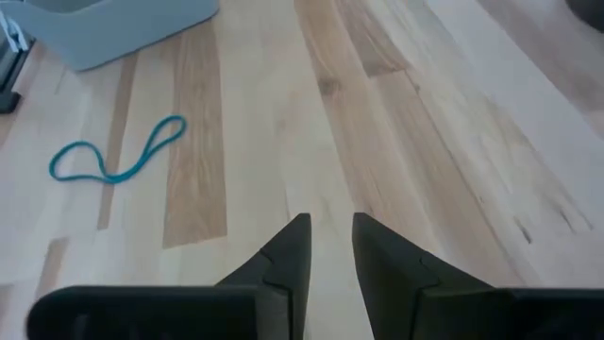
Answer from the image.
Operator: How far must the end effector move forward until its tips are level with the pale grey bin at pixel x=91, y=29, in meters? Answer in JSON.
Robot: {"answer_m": 0.229}
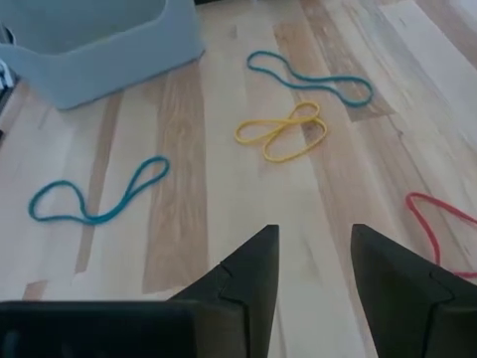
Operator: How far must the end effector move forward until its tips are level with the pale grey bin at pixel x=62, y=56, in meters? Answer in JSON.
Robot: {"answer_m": 0.225}
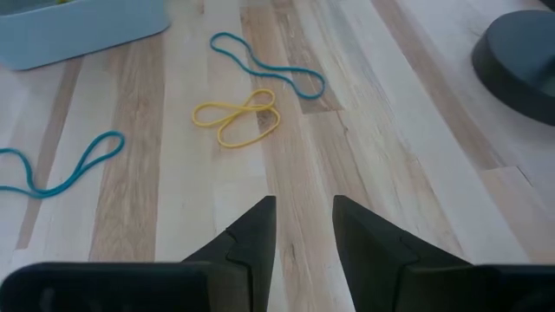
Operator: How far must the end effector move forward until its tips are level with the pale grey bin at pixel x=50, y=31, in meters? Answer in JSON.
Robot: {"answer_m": 0.202}
